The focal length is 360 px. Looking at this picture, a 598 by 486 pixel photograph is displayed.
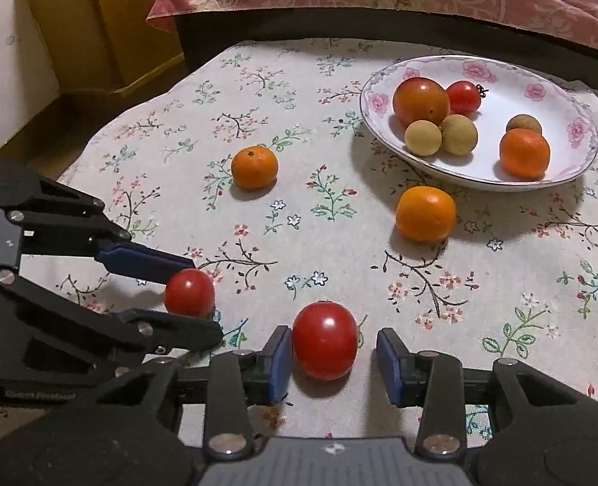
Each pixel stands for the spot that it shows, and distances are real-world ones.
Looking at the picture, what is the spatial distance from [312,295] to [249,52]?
360 millimetres

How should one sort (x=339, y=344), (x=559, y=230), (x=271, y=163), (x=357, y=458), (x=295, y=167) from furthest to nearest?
(x=295, y=167) > (x=271, y=163) > (x=559, y=230) > (x=339, y=344) > (x=357, y=458)

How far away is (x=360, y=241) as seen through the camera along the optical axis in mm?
206

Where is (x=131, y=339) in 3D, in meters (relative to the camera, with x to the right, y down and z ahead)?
(-0.066, 0.036, 0.127)

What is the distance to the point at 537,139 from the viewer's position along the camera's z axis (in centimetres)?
18.7

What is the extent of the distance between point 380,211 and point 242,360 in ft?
0.47

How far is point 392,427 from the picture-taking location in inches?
5.47

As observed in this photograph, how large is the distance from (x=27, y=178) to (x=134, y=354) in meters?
0.11

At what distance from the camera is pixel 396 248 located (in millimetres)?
198

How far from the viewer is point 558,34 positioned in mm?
249

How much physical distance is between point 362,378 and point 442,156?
0.16m

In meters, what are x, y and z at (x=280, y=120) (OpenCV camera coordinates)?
(-0.017, -0.104, 0.299)

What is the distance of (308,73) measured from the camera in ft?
1.16

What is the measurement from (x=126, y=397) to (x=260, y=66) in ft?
1.29

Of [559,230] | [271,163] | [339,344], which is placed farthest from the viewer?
[271,163]

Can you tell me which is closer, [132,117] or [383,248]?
[383,248]

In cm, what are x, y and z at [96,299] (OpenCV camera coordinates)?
(-13.2, 3.5, 20.8)

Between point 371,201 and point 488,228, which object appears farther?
point 371,201

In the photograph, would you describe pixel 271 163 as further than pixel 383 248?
Yes

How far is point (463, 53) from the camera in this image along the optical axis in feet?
1.07

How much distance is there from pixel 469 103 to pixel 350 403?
0.759 ft

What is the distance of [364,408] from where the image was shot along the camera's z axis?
14.7cm

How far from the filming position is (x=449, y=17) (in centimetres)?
31.0
